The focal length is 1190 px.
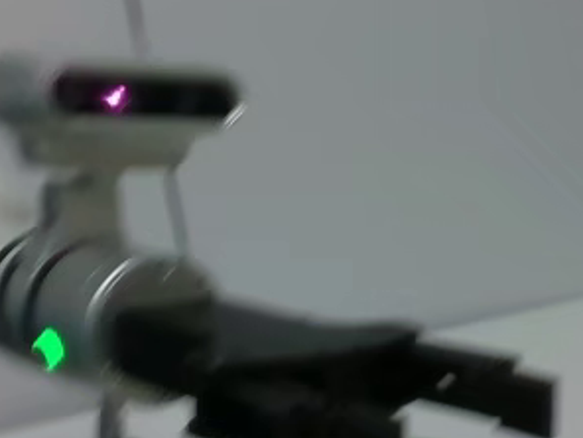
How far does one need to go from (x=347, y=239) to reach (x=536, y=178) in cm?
15.6

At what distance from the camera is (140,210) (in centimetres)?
86.5

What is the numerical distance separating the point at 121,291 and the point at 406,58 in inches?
19.11

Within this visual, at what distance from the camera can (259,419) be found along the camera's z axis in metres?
0.36

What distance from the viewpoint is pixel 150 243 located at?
34.27 inches

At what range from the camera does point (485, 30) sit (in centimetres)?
88.9

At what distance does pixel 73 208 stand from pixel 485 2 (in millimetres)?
485

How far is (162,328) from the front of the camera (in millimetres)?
414

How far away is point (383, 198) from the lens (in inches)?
35.25

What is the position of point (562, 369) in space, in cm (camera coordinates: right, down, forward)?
(17.6, 9.8, 76.7)

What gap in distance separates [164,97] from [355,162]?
1.442 ft

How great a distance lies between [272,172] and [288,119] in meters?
0.04

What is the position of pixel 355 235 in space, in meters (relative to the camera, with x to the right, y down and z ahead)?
(0.048, 0.013, 0.896)

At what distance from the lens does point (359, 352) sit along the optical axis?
0.41 meters

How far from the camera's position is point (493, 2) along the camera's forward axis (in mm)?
887

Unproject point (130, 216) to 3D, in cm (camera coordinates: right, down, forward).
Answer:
(-11.5, -0.2, 86.5)

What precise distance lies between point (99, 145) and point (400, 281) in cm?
47.1

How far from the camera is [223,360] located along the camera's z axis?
0.38 metres
